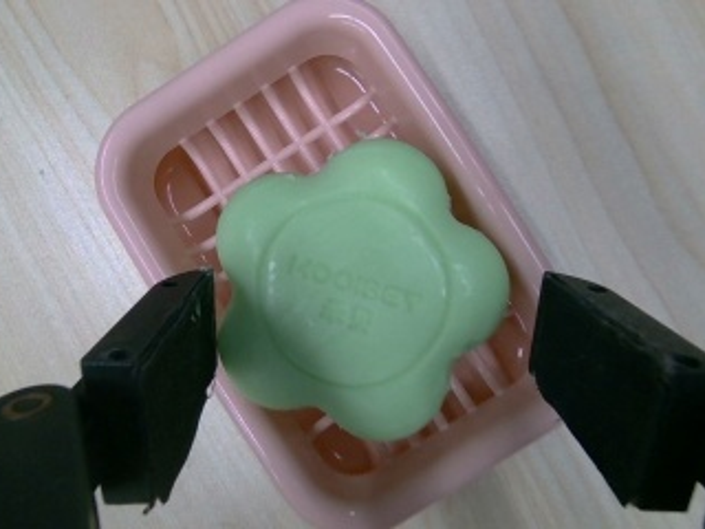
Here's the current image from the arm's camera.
Q1. How far apart, point to point, are pixel (18, 67) and the green flower-shaped soap located at (362, 285)?
A1. 0.141 metres

Q2. distance from camera to the green flower-shaped soap located at (362, 285)?
A2. 0.095 metres

Q3. Depth-wise, pixel (18, 67) or pixel (461, 276): which comes first?
A3. pixel (461, 276)

Q4. Need the farther of pixel (476, 250) and pixel (56, 221) from the camera.
A4. pixel (56, 221)

Q5. Pick the farther one: pixel (29, 142) or the pink slatted soap dish located at (146, 126).
A5. pixel (29, 142)

Q6. What's the depth of pixel (492, 307) in this frame?
A6. 0.099 metres

